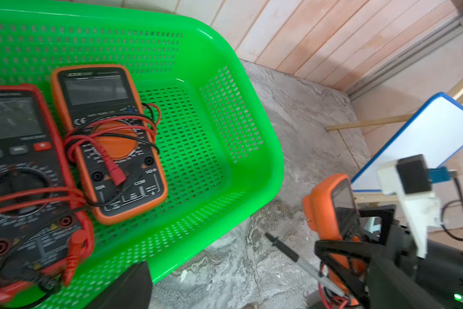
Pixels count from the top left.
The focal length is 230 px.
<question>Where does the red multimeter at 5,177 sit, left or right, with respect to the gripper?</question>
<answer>Left</answer>
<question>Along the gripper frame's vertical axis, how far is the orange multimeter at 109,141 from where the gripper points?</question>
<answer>Down 2.8 centimetres</answer>
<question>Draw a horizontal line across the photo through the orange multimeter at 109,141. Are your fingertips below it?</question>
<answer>Yes</answer>
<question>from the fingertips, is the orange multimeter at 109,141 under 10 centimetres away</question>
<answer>No</answer>
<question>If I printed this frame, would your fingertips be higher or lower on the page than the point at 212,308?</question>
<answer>Higher</answer>
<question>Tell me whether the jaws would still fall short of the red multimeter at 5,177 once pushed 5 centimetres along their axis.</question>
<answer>Yes</answer>
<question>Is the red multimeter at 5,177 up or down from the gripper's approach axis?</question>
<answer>Down</answer>
